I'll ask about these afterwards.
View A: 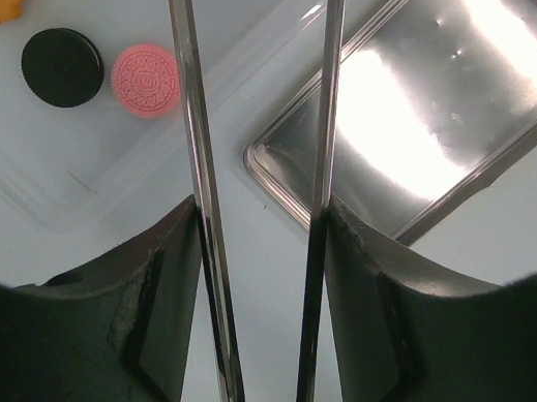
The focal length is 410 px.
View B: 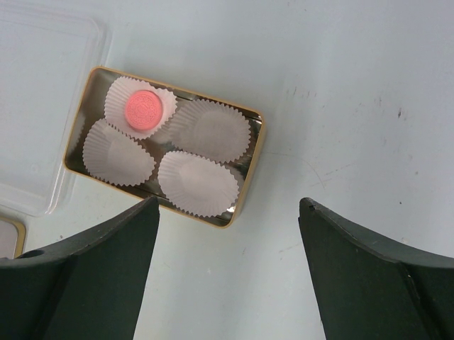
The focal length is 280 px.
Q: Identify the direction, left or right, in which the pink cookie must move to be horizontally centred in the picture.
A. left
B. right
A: B. right
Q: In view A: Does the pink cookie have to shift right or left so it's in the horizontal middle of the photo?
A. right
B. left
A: A. right
